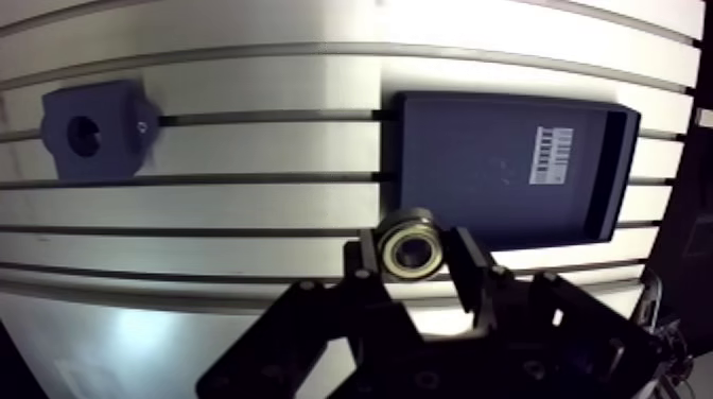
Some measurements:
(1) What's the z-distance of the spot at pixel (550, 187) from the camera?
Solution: 32.0 cm.
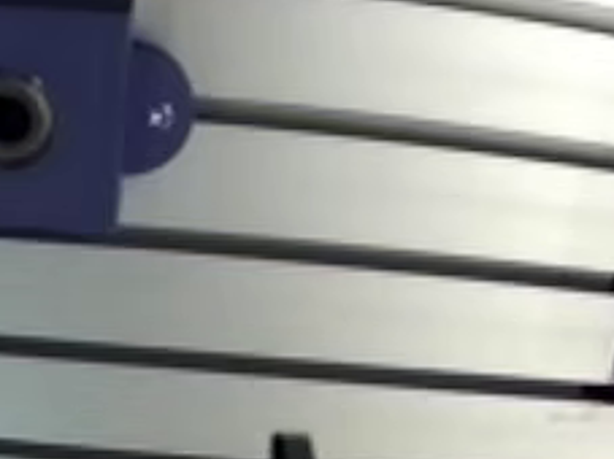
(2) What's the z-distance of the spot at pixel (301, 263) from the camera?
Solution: 37.7 cm.
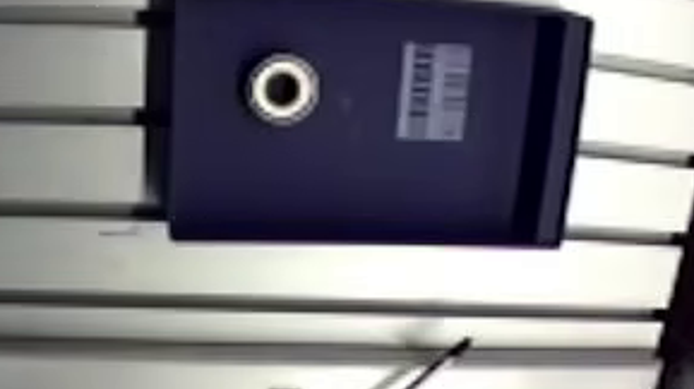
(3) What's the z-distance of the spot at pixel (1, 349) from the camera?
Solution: 46.3 cm.
